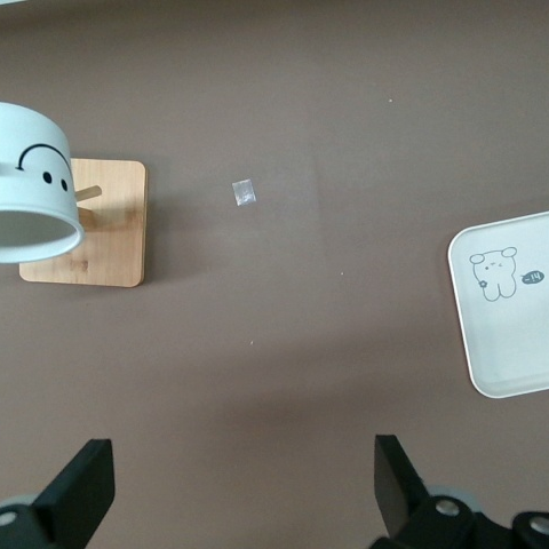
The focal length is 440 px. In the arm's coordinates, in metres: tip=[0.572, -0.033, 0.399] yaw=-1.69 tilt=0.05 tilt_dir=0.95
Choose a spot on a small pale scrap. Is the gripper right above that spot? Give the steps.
Small pale scrap: at (241, 188)
Where the gripper would land: (282, 308)
Gap right in the picture: about -0.050 m
Gap up in the picture: about 0.153 m
Picture right, in the arm's axes = (cos(yaw), sin(yaw)) = (cos(-1.69), sin(-1.69)) = (-0.119, -0.993)
Picture up, in the arm's axes = (-sin(yaw), cos(yaw)) = (0.993, -0.119)
Move = gap right * picture right + gap up * picture up = -0.050 * (-0.119, -0.993) + 0.153 * (0.993, -0.119) = (0.158, 0.031) m
New position = tip + move = (0.572, -0.033) + (0.158, 0.031) = (0.730, -0.002) m
Distance to move = sqrt(0.158^2 + 0.031^2) = 0.161 m
Lined up (within 0.02 m)? 0.161 >= 0.02, so no
